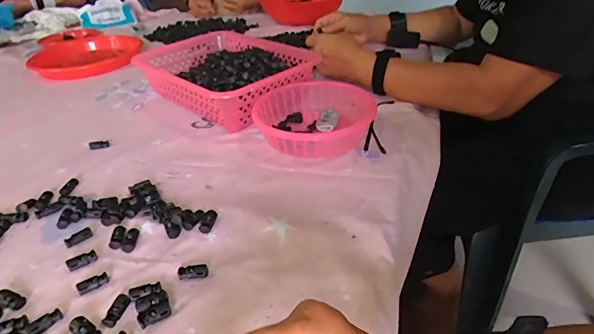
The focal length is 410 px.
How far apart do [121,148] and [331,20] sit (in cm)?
49.4

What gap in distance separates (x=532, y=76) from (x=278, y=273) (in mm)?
434

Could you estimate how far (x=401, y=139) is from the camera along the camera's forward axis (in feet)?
1.858

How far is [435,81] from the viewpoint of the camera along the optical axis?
60.7cm

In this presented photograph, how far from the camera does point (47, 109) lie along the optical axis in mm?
738

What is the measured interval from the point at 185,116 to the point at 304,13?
540 millimetres

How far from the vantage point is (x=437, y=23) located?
960 mm

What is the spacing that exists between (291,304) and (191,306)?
0.088 m

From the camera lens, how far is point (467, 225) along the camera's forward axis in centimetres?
61.1

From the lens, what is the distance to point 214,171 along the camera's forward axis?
20.75 inches

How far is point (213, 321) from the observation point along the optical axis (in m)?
0.344

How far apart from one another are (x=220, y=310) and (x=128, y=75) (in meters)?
0.636

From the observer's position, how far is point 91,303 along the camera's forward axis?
0.366 m

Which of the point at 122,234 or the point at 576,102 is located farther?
the point at 576,102

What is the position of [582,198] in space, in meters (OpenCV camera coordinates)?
(0.448, 0.050, 0.640)

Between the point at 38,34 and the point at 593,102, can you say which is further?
the point at 38,34

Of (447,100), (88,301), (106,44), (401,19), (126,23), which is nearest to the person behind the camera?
(88,301)

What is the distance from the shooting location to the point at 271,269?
0.386 m

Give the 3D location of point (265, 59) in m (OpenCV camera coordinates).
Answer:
(-0.052, -0.176, 0.667)

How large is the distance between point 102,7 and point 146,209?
0.931 m

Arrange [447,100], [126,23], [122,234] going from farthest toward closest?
[126,23]
[447,100]
[122,234]

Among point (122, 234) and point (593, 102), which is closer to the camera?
point (122, 234)

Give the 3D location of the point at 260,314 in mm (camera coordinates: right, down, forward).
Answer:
(-31, 125, 345)
